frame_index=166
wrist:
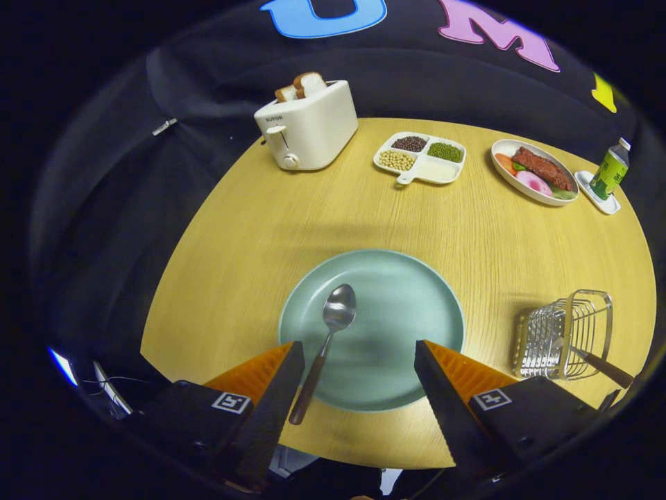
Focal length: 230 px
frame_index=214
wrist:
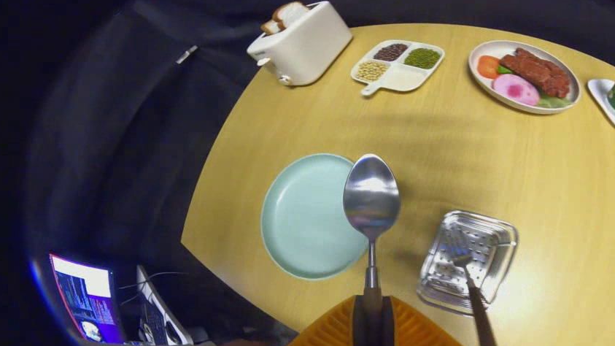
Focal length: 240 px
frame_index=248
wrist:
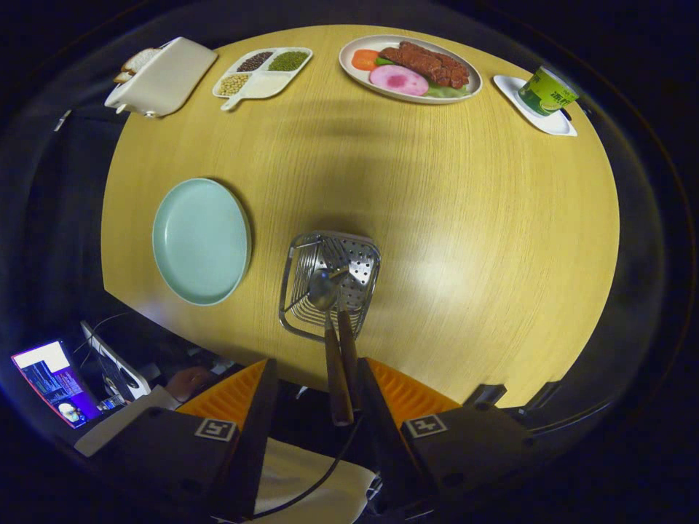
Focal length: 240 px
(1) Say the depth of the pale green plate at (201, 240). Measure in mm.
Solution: approximately 301 mm
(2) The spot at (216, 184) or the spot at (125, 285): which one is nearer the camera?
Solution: the spot at (216, 184)
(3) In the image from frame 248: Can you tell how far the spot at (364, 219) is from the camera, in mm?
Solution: approximately 265 mm
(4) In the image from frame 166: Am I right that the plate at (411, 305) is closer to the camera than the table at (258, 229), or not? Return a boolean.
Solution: true
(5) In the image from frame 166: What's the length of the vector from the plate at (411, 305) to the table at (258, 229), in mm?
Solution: approximately 268 mm
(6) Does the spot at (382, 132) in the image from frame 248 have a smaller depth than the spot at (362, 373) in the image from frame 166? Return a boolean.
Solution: false
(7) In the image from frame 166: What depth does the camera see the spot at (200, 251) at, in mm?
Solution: approximately 371 mm
